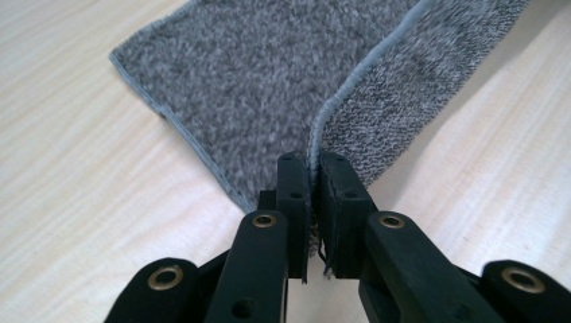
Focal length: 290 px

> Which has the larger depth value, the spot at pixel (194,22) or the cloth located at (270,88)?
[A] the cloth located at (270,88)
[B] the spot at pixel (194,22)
B
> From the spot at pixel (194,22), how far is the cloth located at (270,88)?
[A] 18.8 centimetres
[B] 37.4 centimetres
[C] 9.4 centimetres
C
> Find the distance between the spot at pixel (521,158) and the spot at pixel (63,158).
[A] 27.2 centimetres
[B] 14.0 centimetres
A
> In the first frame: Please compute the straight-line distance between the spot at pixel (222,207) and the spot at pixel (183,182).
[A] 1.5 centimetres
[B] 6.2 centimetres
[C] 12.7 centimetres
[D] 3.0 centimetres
D
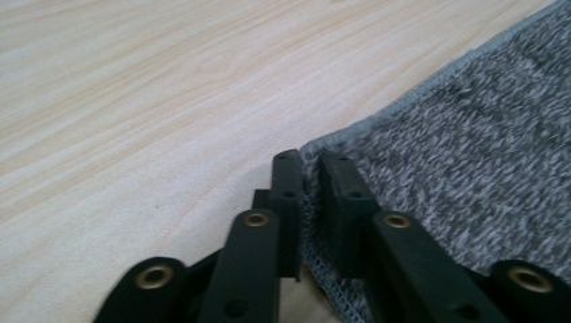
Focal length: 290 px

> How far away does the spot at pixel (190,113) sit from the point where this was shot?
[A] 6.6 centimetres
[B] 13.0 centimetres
B
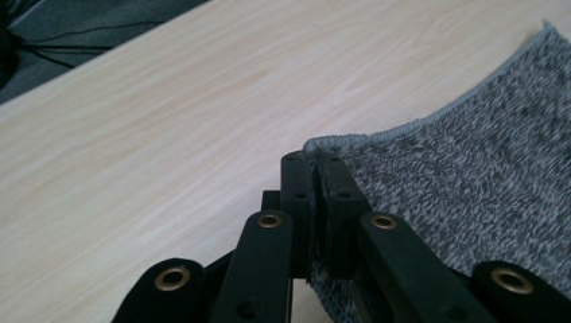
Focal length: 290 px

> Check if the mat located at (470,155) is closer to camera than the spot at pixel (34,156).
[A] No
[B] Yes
B
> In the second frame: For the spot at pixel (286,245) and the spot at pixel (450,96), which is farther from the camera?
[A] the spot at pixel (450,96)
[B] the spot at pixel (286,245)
A
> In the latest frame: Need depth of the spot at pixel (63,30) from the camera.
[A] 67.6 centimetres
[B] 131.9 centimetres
B
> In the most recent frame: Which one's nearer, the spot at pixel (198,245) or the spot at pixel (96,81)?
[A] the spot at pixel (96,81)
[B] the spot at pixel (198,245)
B
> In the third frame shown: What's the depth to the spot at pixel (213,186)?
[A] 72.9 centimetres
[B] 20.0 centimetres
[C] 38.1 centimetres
B
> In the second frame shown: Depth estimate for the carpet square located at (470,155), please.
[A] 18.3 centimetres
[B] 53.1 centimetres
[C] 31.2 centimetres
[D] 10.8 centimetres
D
